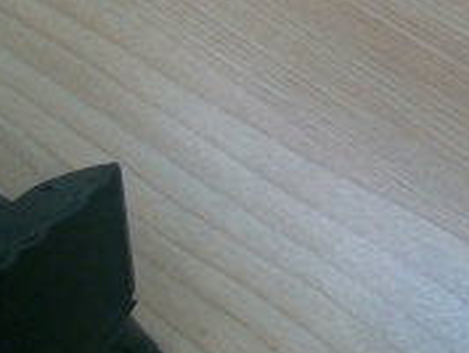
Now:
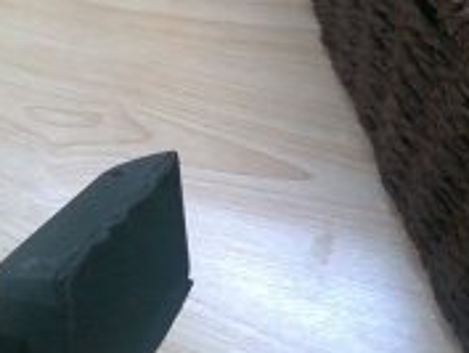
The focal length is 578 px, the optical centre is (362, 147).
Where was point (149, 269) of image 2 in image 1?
on the gripper
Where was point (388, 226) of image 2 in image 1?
out of view
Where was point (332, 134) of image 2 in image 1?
out of view
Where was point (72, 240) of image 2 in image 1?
on the gripper
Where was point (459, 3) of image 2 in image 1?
moved
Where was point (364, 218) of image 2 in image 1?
out of view
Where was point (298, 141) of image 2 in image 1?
out of view
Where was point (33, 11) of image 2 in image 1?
out of view
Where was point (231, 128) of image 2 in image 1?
out of view
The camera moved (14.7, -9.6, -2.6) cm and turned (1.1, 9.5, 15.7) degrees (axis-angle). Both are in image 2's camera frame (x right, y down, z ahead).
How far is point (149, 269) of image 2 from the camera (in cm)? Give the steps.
In image 1: it moves with the camera, so can't triangulate
Depth ≈ 8.3 cm
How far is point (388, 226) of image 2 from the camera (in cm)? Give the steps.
In image 1: out of view, so can't triangulate
Depth ≈ 22.3 cm
